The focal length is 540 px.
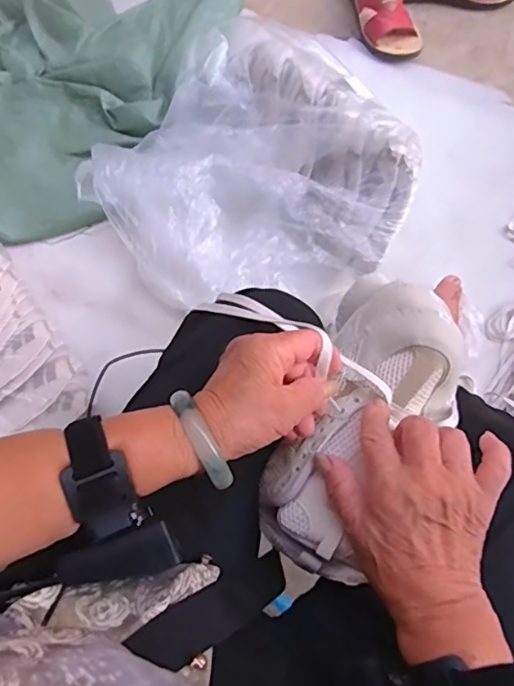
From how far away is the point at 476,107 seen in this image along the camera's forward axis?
3.151 feet

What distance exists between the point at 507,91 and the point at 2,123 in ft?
2.916

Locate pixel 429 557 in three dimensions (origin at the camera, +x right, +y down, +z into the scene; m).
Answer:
(0.101, 0.126, 0.316)

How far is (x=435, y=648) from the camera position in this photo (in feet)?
0.941

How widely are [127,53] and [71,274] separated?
0.381 meters

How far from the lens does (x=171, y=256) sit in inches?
27.90

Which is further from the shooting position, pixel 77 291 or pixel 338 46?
pixel 338 46

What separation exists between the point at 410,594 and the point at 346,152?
633mm

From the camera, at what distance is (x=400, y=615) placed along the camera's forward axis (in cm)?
31.1

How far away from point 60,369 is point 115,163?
288 mm

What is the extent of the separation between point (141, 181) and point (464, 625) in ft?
1.966

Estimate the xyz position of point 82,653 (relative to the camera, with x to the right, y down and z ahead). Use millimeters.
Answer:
(-76, 135, 228)

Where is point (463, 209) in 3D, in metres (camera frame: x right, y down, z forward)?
(0.342, -0.221, 0.908)

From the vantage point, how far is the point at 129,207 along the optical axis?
2.303ft

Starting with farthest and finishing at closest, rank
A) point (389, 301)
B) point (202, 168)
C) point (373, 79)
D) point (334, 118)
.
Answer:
point (373, 79) → point (334, 118) → point (202, 168) → point (389, 301)

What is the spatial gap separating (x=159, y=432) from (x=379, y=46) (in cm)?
91.8

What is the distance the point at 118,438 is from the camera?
30.2 centimetres

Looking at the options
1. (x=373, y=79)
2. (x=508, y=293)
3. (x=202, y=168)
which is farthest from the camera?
(x=373, y=79)

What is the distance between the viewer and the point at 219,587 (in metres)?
0.353

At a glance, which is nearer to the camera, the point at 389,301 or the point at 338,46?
the point at 389,301

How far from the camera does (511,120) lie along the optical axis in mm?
949

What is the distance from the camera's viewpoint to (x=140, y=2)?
0.977 m

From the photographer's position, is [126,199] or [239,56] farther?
[239,56]
